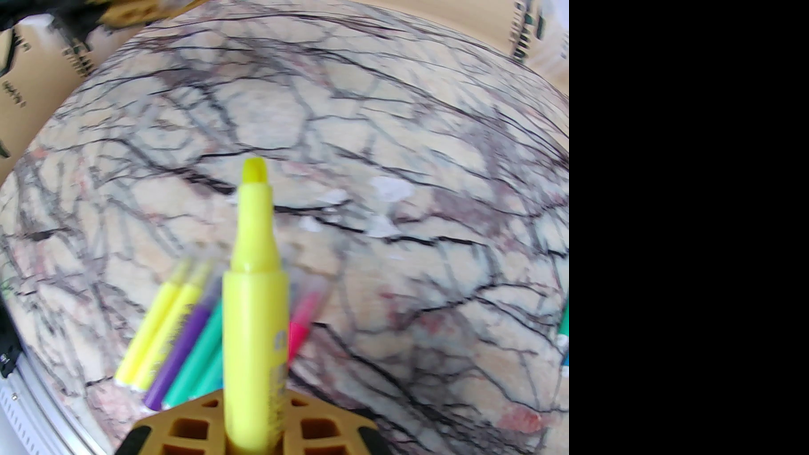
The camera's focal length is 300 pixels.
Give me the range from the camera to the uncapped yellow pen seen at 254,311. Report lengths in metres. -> ~0.062 m
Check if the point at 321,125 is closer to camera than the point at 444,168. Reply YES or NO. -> NO
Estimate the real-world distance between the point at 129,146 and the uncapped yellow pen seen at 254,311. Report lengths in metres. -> ~0.322 m
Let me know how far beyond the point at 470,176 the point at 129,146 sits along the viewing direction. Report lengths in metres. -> ~0.114 m
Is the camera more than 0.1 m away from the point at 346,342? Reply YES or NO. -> YES
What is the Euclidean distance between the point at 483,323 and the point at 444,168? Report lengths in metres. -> ~0.135 m
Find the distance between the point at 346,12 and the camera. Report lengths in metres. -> ~0.362 m
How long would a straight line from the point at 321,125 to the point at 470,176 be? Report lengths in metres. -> ~0.149 m
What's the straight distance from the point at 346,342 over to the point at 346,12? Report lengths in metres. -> ~0.470 m
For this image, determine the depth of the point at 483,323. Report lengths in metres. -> ~0.159 m
